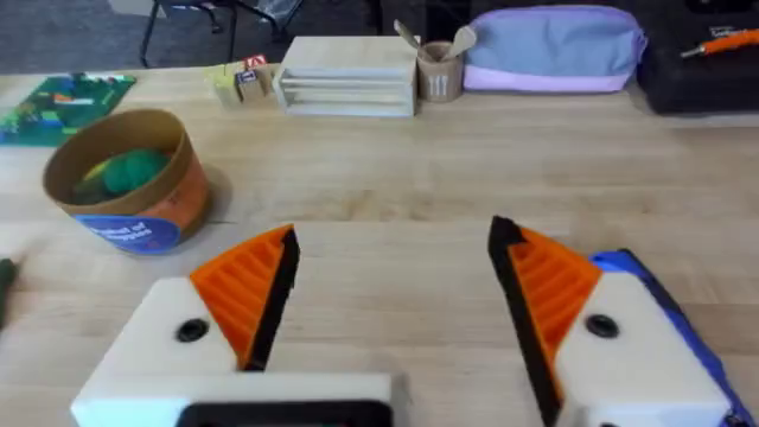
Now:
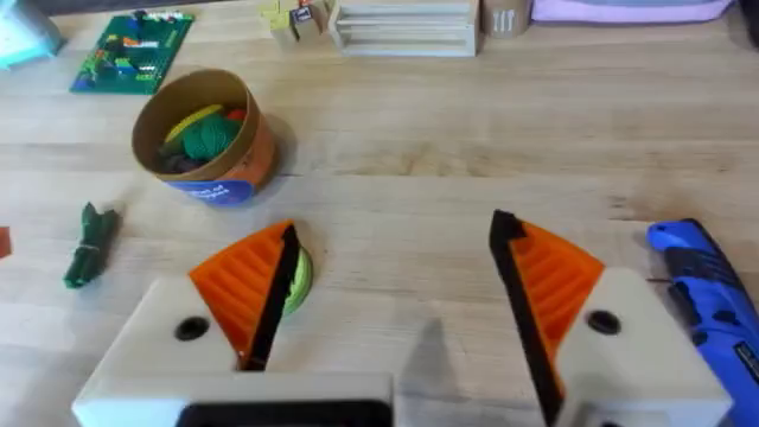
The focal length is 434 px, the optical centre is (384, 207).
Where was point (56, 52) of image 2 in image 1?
out of view
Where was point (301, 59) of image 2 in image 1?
[244, 117]
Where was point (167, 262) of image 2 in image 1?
[66, 318]
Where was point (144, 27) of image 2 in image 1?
[80, 86]
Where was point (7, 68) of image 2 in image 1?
out of view
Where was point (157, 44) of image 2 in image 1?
[91, 101]
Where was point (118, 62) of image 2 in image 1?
[44, 115]
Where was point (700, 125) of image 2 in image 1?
[620, 173]
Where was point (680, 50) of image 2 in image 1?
[593, 114]
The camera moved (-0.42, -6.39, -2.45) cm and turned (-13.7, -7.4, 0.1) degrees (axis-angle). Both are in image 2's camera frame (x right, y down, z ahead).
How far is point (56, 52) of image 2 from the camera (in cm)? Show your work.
Same point in image 1: out of view, so can't triangulate
Depth by eye ≈ 74.5 cm
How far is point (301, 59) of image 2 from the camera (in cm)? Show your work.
Same point in image 1: (244, 117)
Lens distortion: small
Corrected for the turn = (244, 117) rotated by (13.7, 7.4, -0.1) degrees = (295, 6)
Shift in y = 6 − 59 = -53 px
Pixels from centre = 6 − 207 = -201 px
Depth = (focal length × move down − pixels from centre × move ahead) ÷ shift = (434 × (-6.39) − (-201) × (-2.45)) ÷ (-53) = (-2773.26 − 492.45) ÷ (-53) = -3265.71 ÷ (-53) = 61.6 cm
